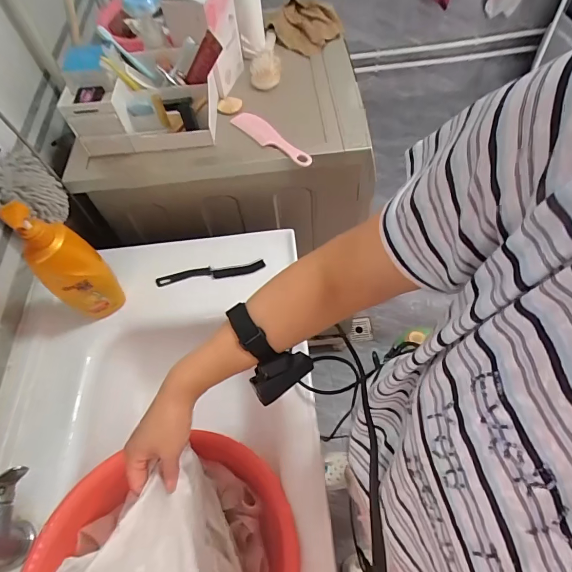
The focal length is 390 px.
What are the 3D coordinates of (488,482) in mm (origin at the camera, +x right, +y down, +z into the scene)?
(113, 110, 216)

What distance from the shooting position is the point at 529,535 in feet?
0.651

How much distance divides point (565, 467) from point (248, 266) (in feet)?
1.993

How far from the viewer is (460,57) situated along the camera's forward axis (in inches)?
68.37

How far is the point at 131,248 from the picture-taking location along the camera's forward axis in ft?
2.531

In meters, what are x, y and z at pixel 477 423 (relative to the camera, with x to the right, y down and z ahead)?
(0.110, 0.079, 0.222)

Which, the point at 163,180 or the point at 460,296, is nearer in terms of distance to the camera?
the point at 460,296

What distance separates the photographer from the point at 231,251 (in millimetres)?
756

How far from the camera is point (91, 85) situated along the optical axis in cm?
68.8

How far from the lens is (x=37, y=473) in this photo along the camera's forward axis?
25.33 inches

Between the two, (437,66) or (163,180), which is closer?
(163,180)

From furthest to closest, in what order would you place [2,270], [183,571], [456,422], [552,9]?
1. [552,9]
2. [2,270]
3. [183,571]
4. [456,422]

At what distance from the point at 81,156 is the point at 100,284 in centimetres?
26.8

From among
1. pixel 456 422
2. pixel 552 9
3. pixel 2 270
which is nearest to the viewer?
pixel 456 422

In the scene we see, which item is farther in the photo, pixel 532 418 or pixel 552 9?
pixel 552 9

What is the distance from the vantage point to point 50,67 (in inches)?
32.63

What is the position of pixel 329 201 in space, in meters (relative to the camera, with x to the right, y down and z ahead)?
(0.090, -0.176, 0.810)

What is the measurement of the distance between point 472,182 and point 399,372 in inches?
6.06

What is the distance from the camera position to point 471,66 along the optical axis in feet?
5.879

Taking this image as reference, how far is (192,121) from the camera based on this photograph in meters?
0.734

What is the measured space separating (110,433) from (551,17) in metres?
2.320

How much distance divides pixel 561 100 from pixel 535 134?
1.7 centimetres

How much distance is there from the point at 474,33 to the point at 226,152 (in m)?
1.602
